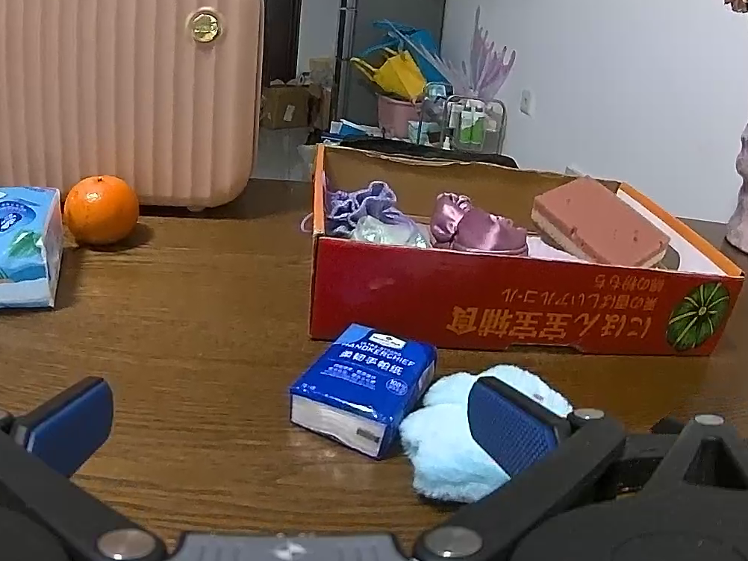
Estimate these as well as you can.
Operator: If you guide a person sharing the camera's view toward the pink ribbed suitcase @ <118, 60> by clock directions, with 12 straight ahead, is it closer to 3 o'clock or 9 o'clock?
[1] 3 o'clock
[2] 9 o'clock
Robot: [2] 9 o'clock
Operator: Which half of the picture (right or left) would you mask so that the pink ribbed suitcase @ <118, 60> disappears?
[1] right
[2] left
Robot: [2] left
